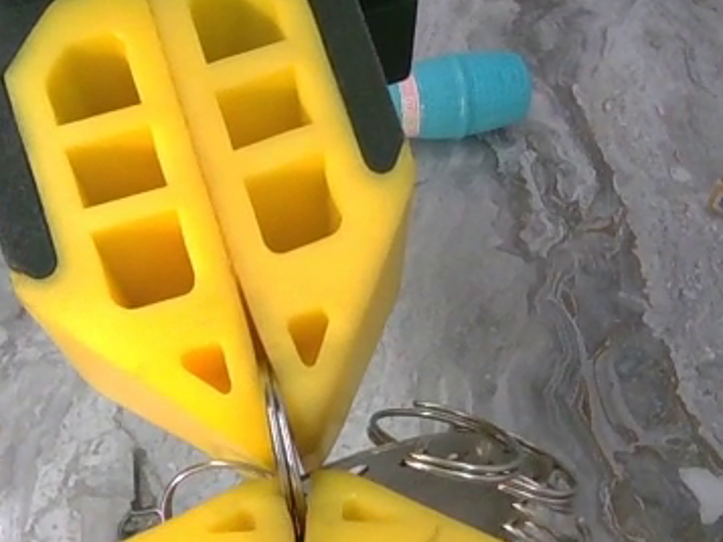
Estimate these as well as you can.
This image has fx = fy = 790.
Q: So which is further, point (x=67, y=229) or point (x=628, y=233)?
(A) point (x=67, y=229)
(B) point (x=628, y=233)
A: (B)
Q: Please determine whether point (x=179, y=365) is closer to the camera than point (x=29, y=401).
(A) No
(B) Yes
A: (B)
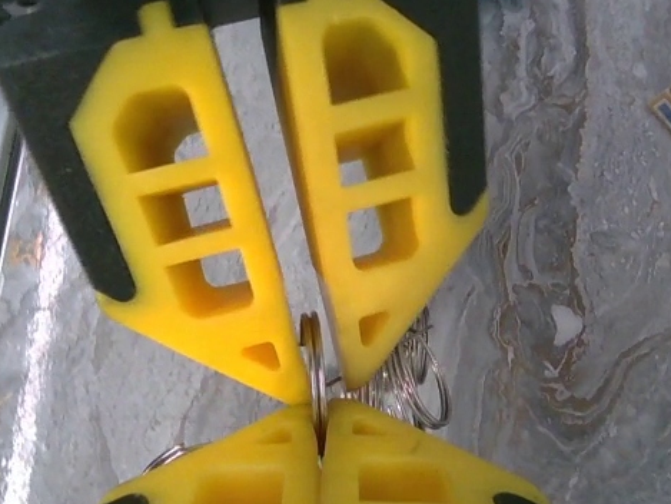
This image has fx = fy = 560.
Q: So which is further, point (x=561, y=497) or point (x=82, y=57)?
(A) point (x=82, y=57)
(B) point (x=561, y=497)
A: (B)
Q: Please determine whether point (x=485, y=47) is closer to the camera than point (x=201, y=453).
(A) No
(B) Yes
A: (A)
